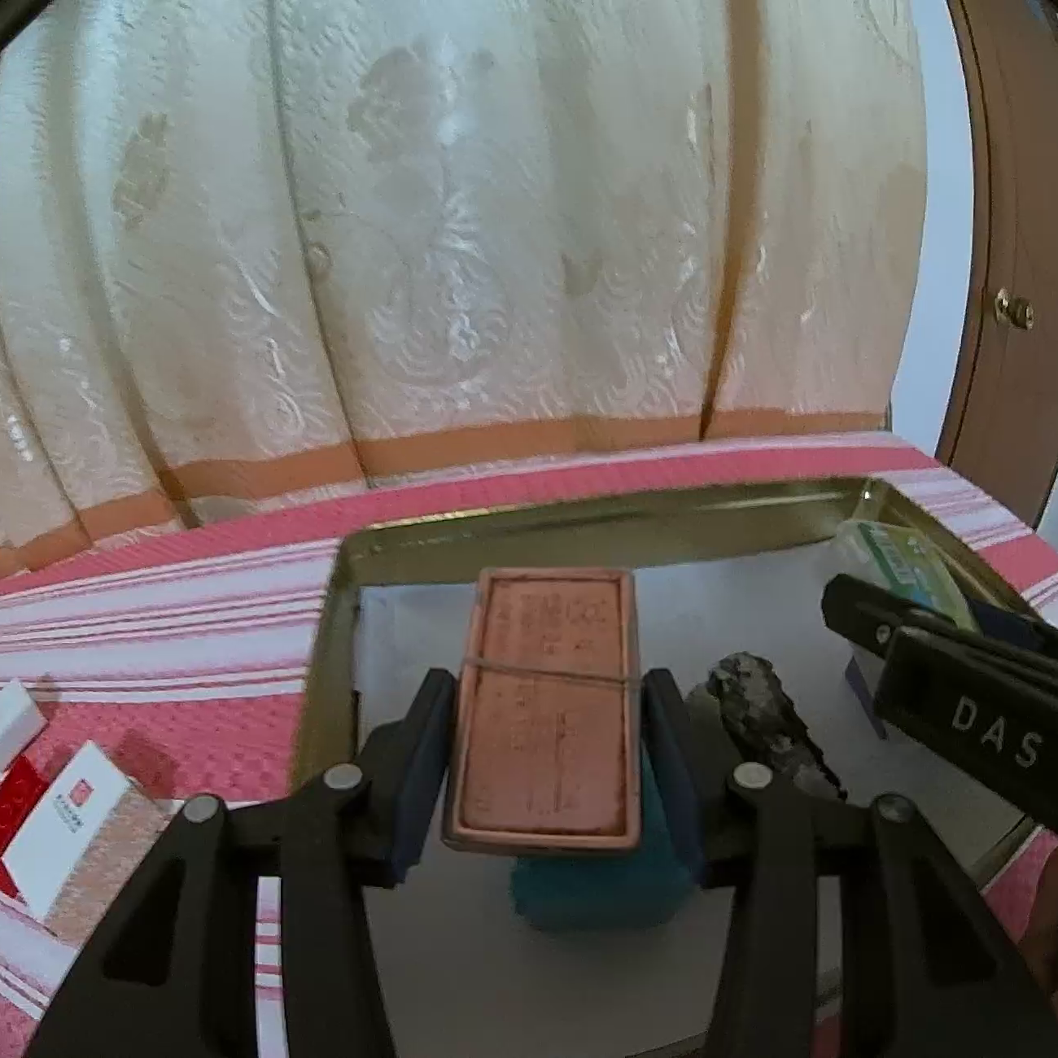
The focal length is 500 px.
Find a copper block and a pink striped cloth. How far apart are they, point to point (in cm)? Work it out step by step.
Copper block: at (549, 700), depth ≈ 10.7 cm
Pink striped cloth: at (154, 586), depth ≈ 24.3 cm
Difference across the image ≈ 25.1 cm
Depth difference = 24.3 - 10.7 = 13.6 cm
Straight-line distance = sqrt(difference across the image^2 + depth difference^2) = sqrt(25.1^2 + 13.6^2) = 28.5 cm
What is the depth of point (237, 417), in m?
0.275
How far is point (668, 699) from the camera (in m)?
0.102
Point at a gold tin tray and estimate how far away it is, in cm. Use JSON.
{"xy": [334, 636], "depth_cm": 16.2}
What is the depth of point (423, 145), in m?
0.207
